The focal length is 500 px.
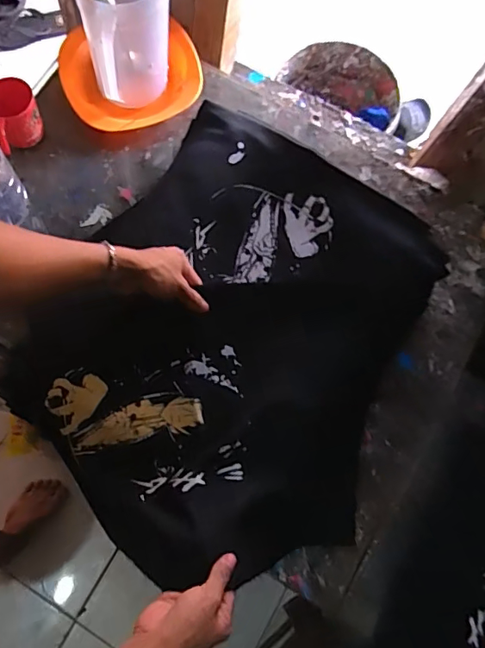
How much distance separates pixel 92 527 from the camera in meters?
1.247

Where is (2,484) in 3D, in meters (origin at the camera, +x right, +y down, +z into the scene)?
(-0.644, 0.423, 1.247)

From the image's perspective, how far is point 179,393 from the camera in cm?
62.4

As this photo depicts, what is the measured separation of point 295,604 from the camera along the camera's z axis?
49.75 inches

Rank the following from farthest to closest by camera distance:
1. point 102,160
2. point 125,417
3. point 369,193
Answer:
point 102,160 > point 369,193 > point 125,417

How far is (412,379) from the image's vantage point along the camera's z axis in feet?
2.600

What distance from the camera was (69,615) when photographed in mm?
1197

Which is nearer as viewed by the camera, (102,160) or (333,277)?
(333,277)

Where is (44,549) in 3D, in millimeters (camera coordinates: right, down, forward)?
(-518, 577, 1226)

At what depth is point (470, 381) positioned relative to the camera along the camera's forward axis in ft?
2.698

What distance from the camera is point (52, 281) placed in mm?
440

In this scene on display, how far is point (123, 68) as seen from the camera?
801 millimetres

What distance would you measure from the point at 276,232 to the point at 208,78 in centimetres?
36.0

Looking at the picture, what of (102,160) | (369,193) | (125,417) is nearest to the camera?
(125,417)

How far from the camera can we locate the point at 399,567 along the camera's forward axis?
2.460ft

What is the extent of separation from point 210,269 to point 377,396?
312 millimetres

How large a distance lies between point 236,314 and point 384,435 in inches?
11.55

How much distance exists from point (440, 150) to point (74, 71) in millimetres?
632

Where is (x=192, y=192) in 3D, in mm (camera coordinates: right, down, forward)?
(-76, -179, 687)

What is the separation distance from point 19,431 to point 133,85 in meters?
0.777

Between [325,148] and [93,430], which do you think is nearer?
[93,430]

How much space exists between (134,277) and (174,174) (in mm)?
247

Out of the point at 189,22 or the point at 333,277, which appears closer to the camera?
the point at 333,277
